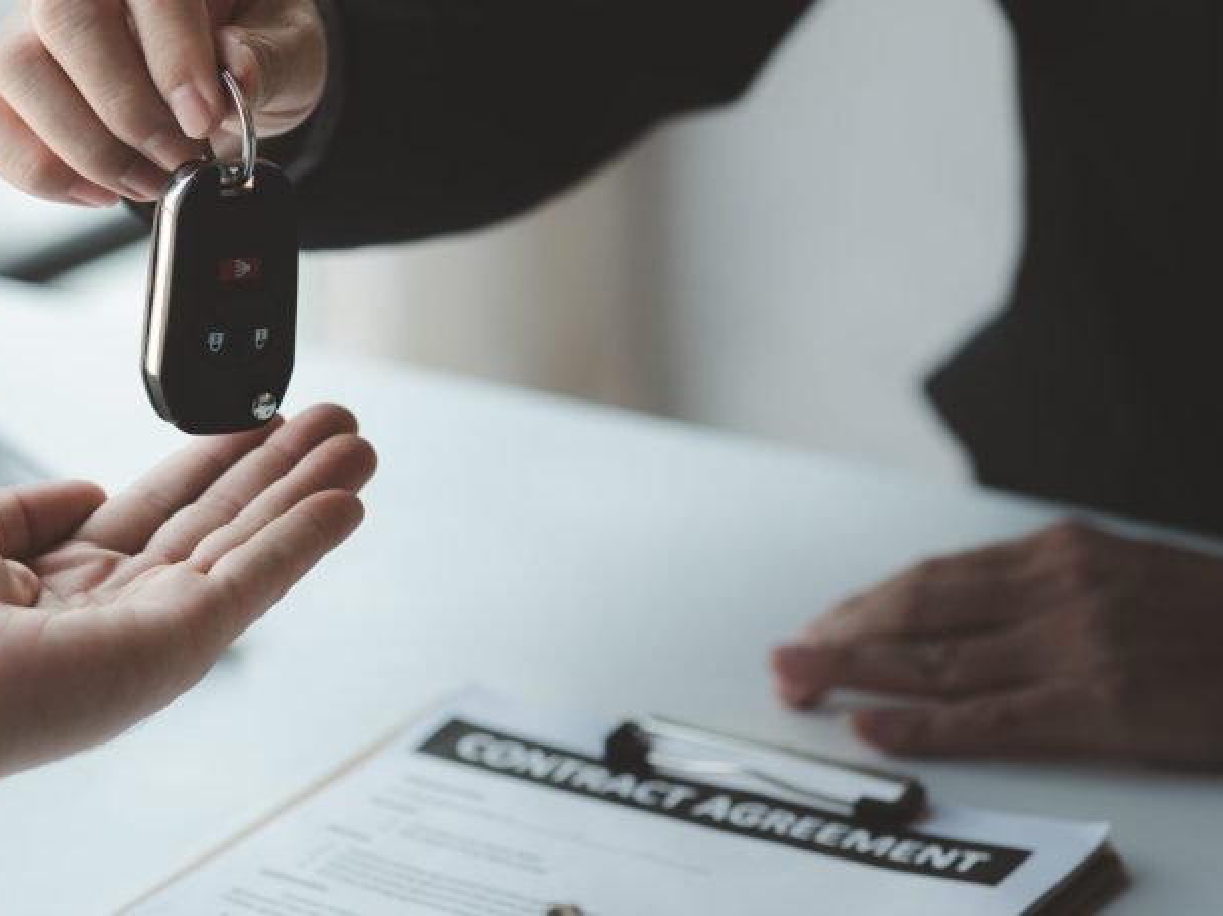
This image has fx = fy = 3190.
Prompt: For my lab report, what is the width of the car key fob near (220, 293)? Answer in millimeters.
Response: Edge to edge, the car key fob near (220, 293) spans 35 millimeters.

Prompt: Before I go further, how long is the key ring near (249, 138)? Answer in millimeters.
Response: Along its longest axis, the key ring near (249, 138) measures 29 millimeters.

